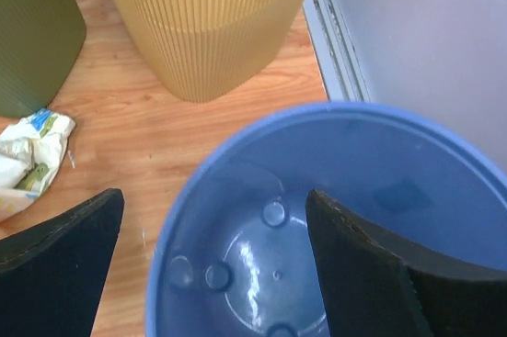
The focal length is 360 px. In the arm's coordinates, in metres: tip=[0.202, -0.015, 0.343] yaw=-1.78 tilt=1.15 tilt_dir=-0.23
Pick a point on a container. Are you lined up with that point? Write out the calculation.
Container: pixel (207, 2)
Where the gripper would land if lowered vertically: (210, 235)
Offset right in the picture ~ -0.007 m
Offset up in the picture ~ 0.170 m
Picture right, in the arm's axes = (cos(yaw), sin(yaw)) = (cos(-1.78), sin(-1.78)) = (-0.208, -0.978)
Picture up, in the arm's axes = (-sin(yaw), cos(yaw)) = (0.978, -0.208)
Move = offset right * picture right + offset up * picture up = -0.007 * (-0.208, -0.978) + 0.170 * (0.978, -0.208) = (0.168, -0.029) m
Target = tip + move = (0.202, -0.015) + (0.168, -0.029) = (0.370, -0.044) m
Length of the move = sqrt(0.168**2 + (-0.029)**2) = 0.170 m
Lined up (within 0.02 m)? 0.170 >= 0.02, so no
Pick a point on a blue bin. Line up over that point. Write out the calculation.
Blue bin: pixel (236, 302)
Where the gripper would land if lowered vertically: (210, 235)
Offset right in the picture ~ 0.034 m
Offset up in the picture ~ -0.082 m
Picture right, in the arm's axes = (cos(yaw), sin(yaw)) = (cos(-1.78), sin(-1.78)) = (-0.208, -0.978)
Picture up, in the arm's axes = (-sin(yaw), cos(yaw)) = (0.978, -0.208)
Move = offset right * picture right + offset up * picture up = 0.034 * (-0.208, -0.978) + (-0.082) * (0.978, -0.208) = (-0.087, -0.016) m
Target = tip + move = (0.202, -0.015) + (-0.087, -0.016) = (0.115, -0.031) m
Length of the move = sqrt((-0.087)**2 + (-0.016)**2) = 0.088 m
Lined up to begin with (within 0.02 m)? 0.088 >= 0.02, so no
